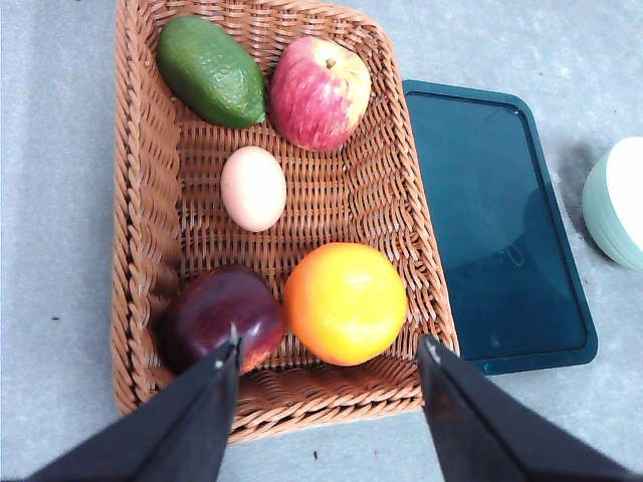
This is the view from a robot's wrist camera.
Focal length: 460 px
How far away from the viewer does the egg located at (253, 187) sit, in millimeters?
Around 294 mm

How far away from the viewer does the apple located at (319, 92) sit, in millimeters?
Around 303 mm

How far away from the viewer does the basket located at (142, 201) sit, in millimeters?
Around 254 mm

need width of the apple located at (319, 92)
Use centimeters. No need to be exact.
Around 7 cm

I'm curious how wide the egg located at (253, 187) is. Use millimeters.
Around 43 mm

